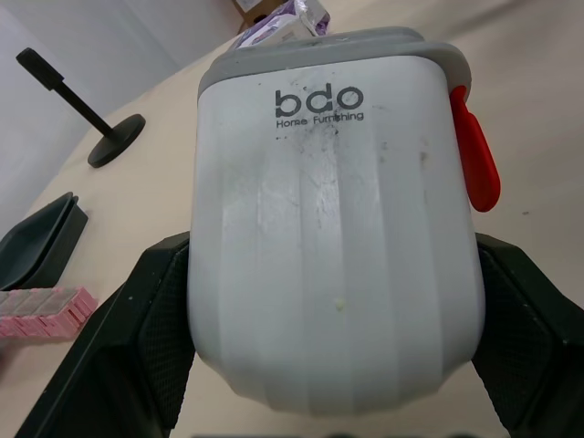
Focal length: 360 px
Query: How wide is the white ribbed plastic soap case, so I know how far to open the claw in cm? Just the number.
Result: 5.9
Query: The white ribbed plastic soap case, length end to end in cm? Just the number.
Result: 8.2
